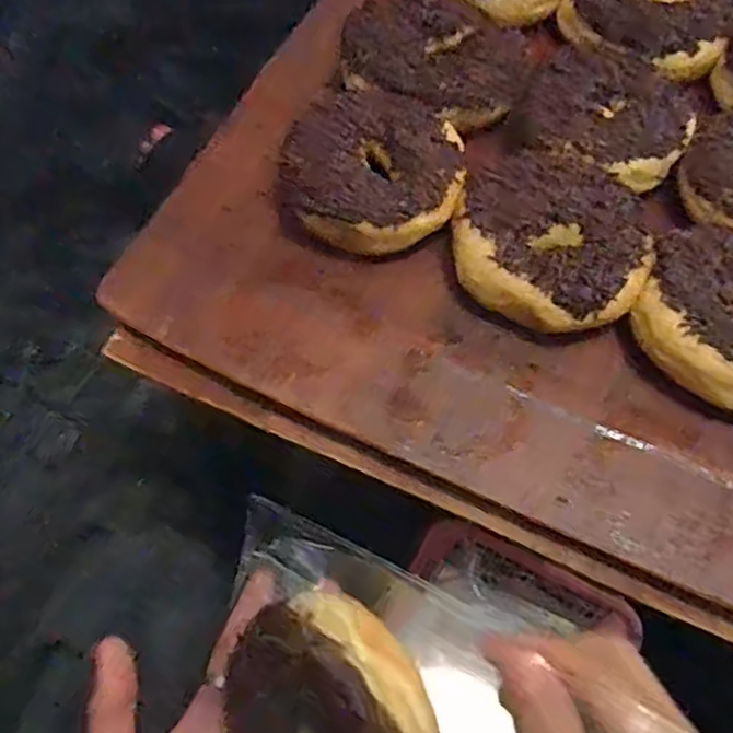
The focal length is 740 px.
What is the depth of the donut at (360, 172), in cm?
37.8
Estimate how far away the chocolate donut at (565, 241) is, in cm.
36.1
